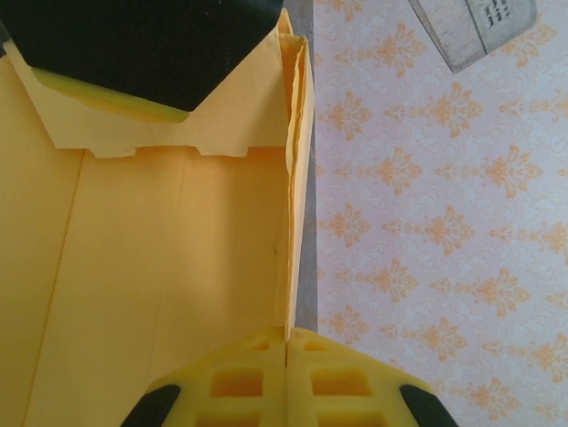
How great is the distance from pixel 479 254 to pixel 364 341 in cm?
19.3

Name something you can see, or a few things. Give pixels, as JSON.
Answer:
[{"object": "box side wall", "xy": [293, 195]}]

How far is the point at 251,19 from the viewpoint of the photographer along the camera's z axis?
0.072 metres

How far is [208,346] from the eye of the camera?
0.136m

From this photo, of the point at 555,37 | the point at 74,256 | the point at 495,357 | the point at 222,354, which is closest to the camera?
the point at 222,354

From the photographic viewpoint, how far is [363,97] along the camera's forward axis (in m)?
0.440

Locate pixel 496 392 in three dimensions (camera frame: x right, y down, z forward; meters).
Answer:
(0.267, 0.225, 0.444)

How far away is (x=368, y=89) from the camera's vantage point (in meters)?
0.436

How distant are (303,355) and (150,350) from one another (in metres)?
0.088

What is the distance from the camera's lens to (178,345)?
0.452 ft

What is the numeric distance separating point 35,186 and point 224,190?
0.242ft

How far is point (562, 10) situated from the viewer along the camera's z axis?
35.4cm

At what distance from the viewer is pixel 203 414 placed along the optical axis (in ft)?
0.192

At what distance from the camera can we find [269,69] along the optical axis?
0.112 metres

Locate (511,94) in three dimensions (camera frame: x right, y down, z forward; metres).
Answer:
(0.248, -0.129, 0.382)

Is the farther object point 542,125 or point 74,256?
point 542,125

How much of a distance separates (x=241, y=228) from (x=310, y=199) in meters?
0.310

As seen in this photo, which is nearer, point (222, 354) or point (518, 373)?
point (222, 354)
